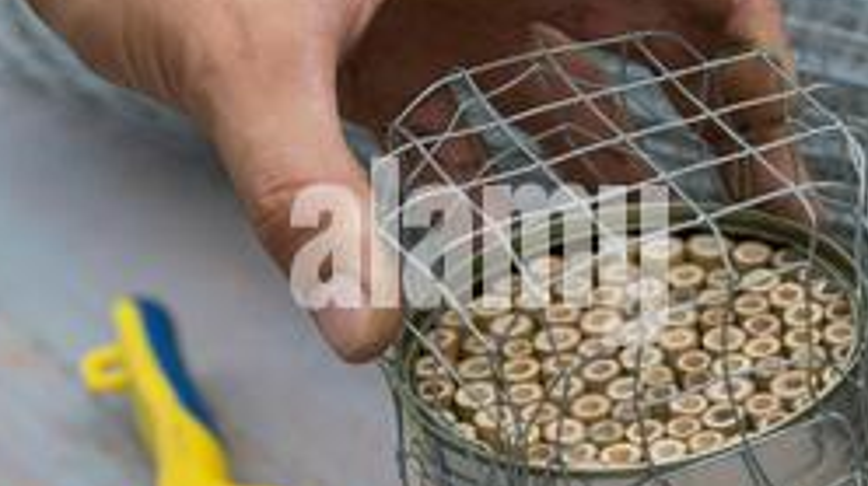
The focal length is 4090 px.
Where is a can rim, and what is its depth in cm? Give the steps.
Pixel: (691, 463)
Edge pixels: (449, 445), (862, 291)
Span in pixels = √((862 − 449)² + (445 − 291)²) = 441 px
Real span ≈ 9.0 cm
Depth = focal length × real span / span in pixels = 4090 × 9.0 / 441 = 83.5 cm
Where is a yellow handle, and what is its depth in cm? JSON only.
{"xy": [187, 442], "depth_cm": 94.9}
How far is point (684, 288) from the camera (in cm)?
84.0
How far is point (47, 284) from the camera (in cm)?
106.2
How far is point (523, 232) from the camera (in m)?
0.848
